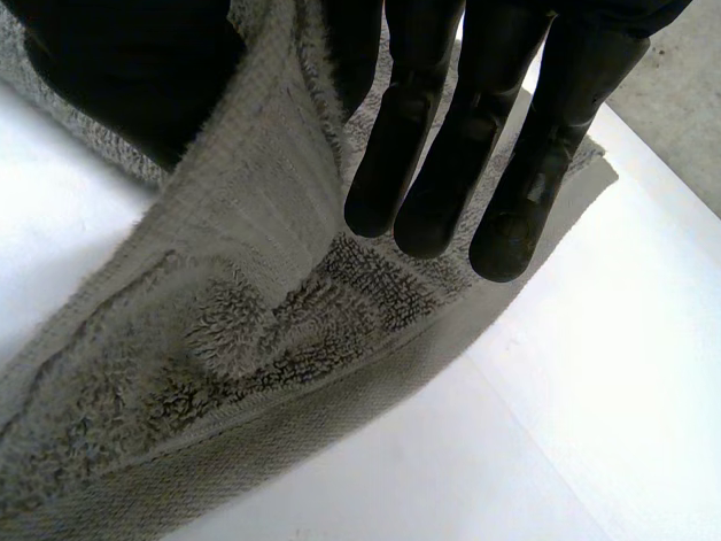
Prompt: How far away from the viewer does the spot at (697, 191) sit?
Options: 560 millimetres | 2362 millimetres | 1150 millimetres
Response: 560 millimetres

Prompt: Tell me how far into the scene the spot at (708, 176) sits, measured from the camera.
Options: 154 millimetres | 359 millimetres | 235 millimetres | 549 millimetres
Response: 549 millimetres

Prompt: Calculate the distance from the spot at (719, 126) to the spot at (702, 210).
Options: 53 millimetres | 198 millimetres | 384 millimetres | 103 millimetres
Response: 103 millimetres

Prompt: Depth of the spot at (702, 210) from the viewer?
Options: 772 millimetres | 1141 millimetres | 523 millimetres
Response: 523 millimetres

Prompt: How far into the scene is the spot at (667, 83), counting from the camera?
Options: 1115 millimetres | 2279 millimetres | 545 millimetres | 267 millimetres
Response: 545 millimetres

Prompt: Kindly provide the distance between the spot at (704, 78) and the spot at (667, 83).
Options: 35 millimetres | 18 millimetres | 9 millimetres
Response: 35 millimetres

